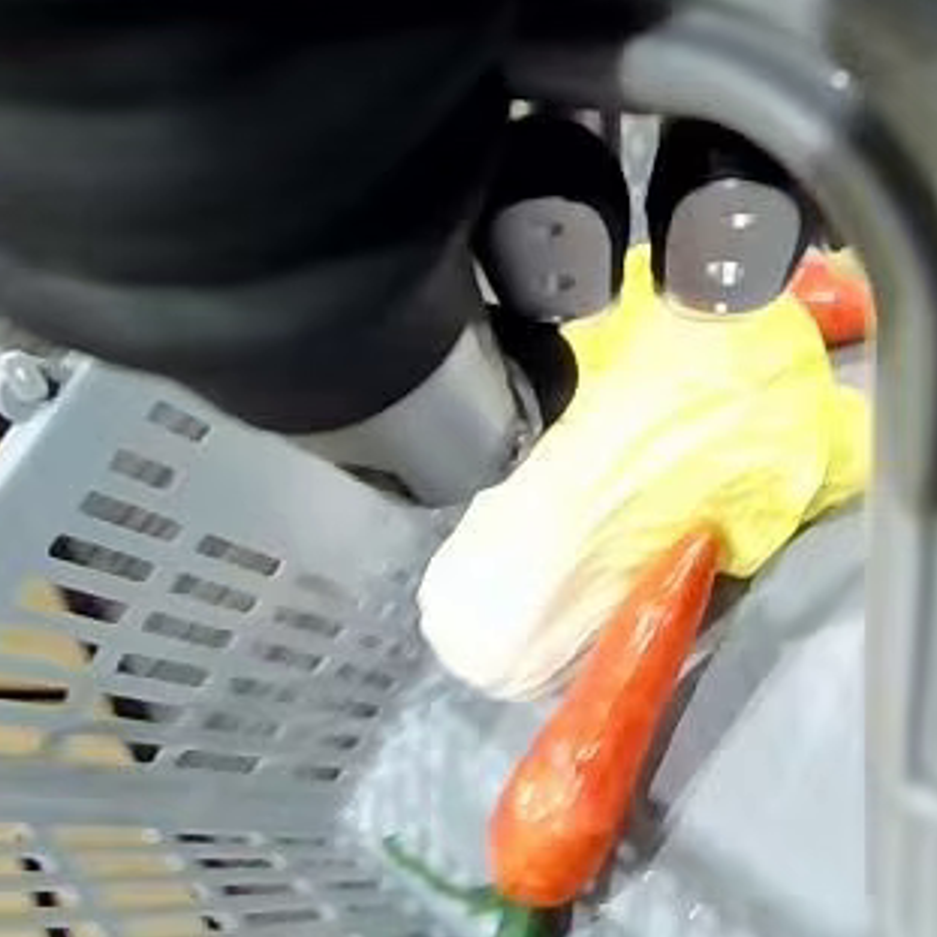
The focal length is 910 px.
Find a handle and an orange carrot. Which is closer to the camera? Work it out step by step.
Handle: at (805, 28), depth ≈ 6.4 cm
Orange carrot: at (570, 784), depth ≈ 30.9 cm
Depths: 6.4 < 30.9
Closer: handle
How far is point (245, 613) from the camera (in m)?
0.338
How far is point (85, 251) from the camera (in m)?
0.063
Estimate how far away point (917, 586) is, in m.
0.085
